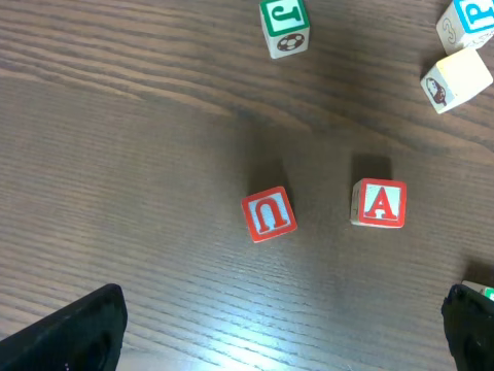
Operator: If some code reports x(the blue-lettered cube at <471, 20>) < x(the block at <266, 205>) for this photo, which way across the image, left or right, does its x-axis run?
Robot: left
Operator: Is it false or true that the block at <266, 205> lies on the side of the blue-lettered cube at <471, 20> opposite the right?
Robot: true
Operator: Scanning the photo bottom row first and moving up, which gets encountered later, the block at <266, 205> or the blue-lettered cube at <471, 20>?
Robot: the blue-lettered cube
Operator: If the photo is cropped starting at the lower edge, would the block at <266, 205> be removed before the blue-lettered cube at <471, 20>?
Robot: yes
